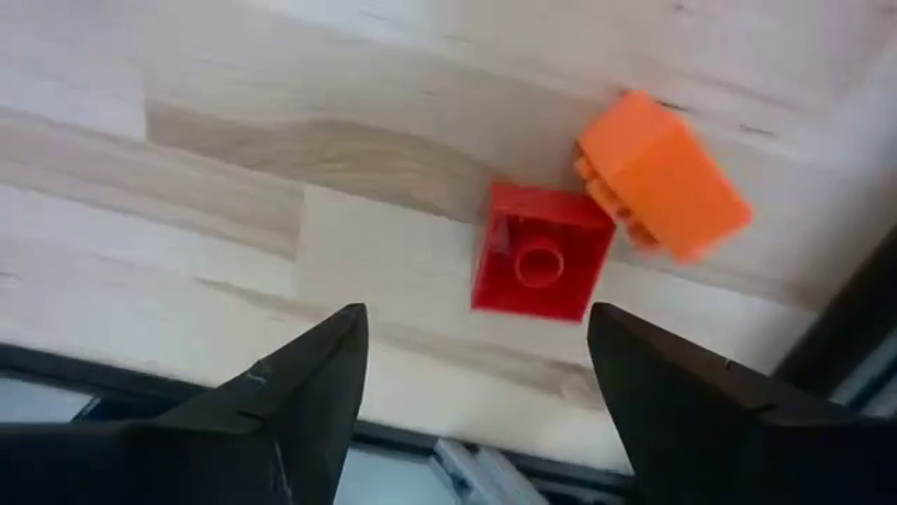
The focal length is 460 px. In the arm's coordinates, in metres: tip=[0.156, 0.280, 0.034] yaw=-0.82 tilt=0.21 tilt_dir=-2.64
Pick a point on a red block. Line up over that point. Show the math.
Red block: pixel (550, 229)
Where the gripper would land: (487, 272)
Error right in the picture ≈ 0.016 m
Error up in the picture ≈ 0.014 m
Picture right, in the arm's axes = (cos(yaw), sin(yaw)) = (cos(-0.82), sin(-0.82)) = (0.682, -0.731)
Picture up, in the arm's axes = (-sin(yaw), cos(yaw)) = (0.731, 0.682)
Move = error right * picture right + error up * picture up = 0.016 * (0.682, -0.731) + 0.014 * (0.731, 0.682) = (0.021, -0.002) m
New position = tip + move = (0.156, 0.280) + (0.021, -0.002) = (0.177, 0.278) m
Distance to move = sqrt(0.021^2 + (-0.002)^2) = 0.021 m
Lined up to begin with (within 0.02 m)? 0.021 >= 0.02, so no
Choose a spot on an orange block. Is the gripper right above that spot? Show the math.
Orange block: pixel (649, 173)
Where the gripper would land: (487, 272)
Error right in the picture ≈ 0.034 m
Error up in the picture ≈ 0.034 m
Picture right, in the arm's axes = (cos(yaw), sin(yaw)) = (cos(-0.82), sin(-0.82)) = (0.682, -0.731)
Picture up, in the arm's axes = (-sin(yaw), cos(yaw)) = (0.731, 0.682)
Move = error right * picture right + error up * picture up = 0.034 * (0.682, -0.731) + 0.034 * (0.731, 0.682) = (0.048, -0.002) m
New position = tip + move = (0.156, 0.280) + (0.048, -0.002) = (0.204, 0.278) m
Distance to move = sqrt(0.048^2 + (-0.002)^2) = 0.048 m
Lined up (within 0.02 m)? 0.048 >= 0.02, so no
